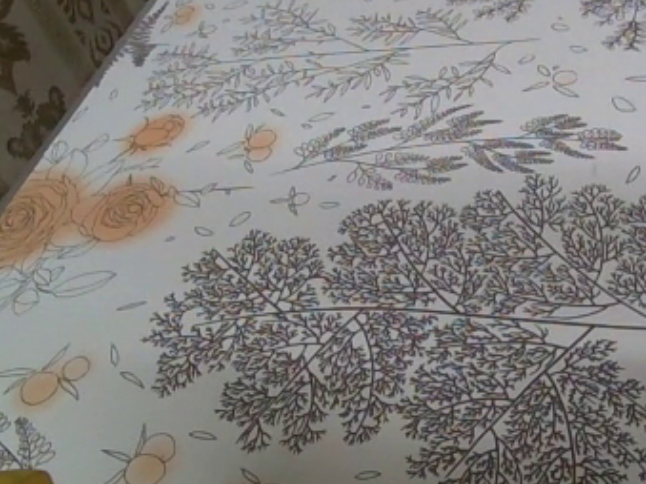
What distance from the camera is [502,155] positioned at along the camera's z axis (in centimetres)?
22.9

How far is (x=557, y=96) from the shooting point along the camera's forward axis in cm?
24.0

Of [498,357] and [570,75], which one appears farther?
[570,75]

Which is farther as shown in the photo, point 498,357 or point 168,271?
point 168,271

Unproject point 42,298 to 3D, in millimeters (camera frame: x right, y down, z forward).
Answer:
(-88, 18, 246)

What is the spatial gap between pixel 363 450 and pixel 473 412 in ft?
0.09

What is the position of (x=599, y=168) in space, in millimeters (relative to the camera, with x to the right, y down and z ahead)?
(83, -22, 214)

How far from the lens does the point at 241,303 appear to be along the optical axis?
0.722 ft

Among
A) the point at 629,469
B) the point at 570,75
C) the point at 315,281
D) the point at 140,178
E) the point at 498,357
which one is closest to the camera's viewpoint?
the point at 629,469

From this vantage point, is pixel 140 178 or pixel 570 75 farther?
pixel 140 178

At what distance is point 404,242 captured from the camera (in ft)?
0.71

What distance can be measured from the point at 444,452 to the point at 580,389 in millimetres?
36

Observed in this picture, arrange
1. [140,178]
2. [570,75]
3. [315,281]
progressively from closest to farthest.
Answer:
[315,281] → [570,75] → [140,178]

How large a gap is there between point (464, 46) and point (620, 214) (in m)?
0.10

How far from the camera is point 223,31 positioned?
32.4 cm

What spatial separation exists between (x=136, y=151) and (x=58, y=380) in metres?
0.10

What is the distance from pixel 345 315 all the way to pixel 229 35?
16.4 cm

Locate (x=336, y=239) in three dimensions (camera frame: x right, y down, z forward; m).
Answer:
(0.004, -0.001, 0.226)

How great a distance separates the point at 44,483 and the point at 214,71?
9.08 inches

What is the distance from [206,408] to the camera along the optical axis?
0.657 ft

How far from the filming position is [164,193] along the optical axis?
0.26 meters

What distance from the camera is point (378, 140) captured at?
0.25 meters

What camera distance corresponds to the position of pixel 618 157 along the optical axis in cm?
21.4
